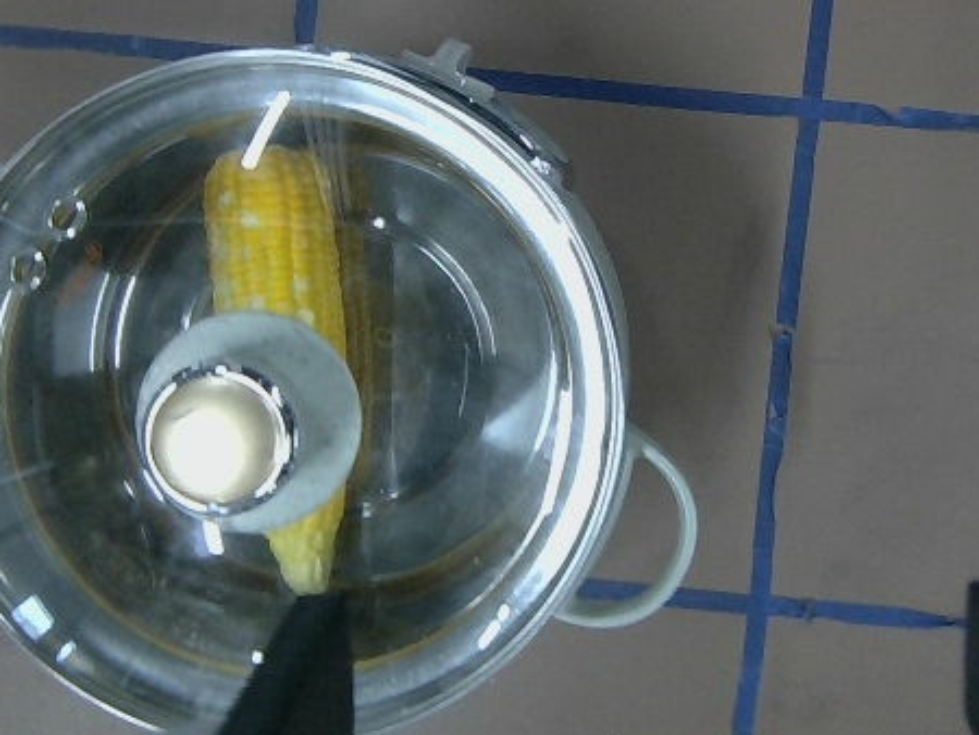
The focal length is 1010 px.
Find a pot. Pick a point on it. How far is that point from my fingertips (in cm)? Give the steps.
Where the fingertips would meet: pixel (653, 614), depth ≈ 16.0 cm
Pot: pixel (85, 329), depth ≈ 38.0 cm
Forward = object depth - fingertip depth = 38.0 - 16.0 = 22.0 cm
Right of the fingertips ≈ -20.0 cm
Down from the fingertips ≈ -2.5 cm
Total distance = √(forward² + right² + down²) = √(22.0² + (-20.0)² + (-2.5)²) = 29.8 cm
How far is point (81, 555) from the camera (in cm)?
36.5
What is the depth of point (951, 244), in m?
0.47
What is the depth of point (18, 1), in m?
0.47
